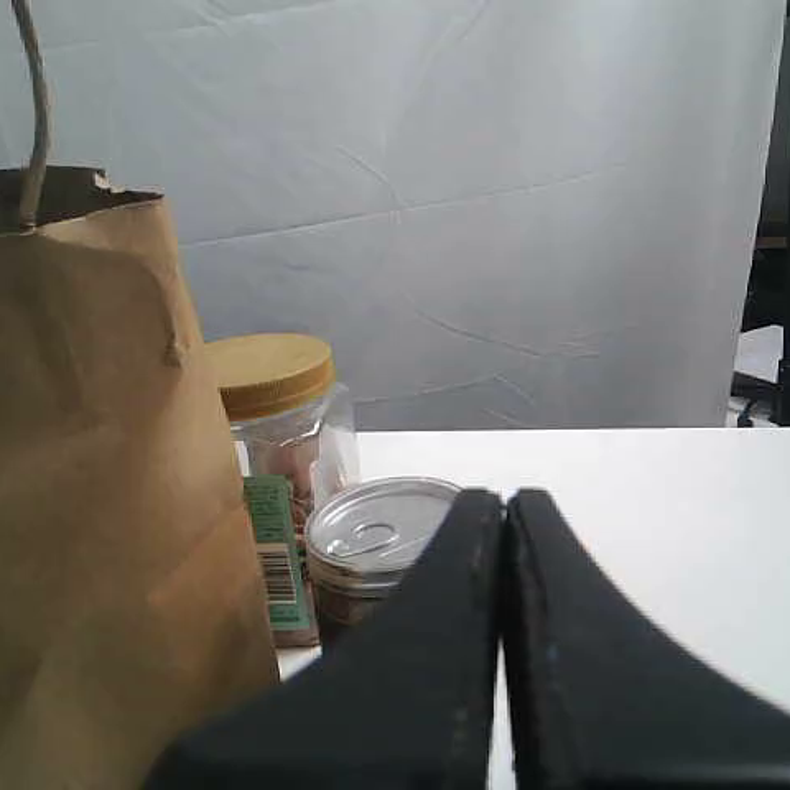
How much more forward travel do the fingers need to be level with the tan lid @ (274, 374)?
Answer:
12.0 inches.
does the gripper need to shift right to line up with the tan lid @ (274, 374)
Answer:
No.
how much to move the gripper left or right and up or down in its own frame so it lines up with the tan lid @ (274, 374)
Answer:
4.5 inches to the left, then 3.3 inches down.
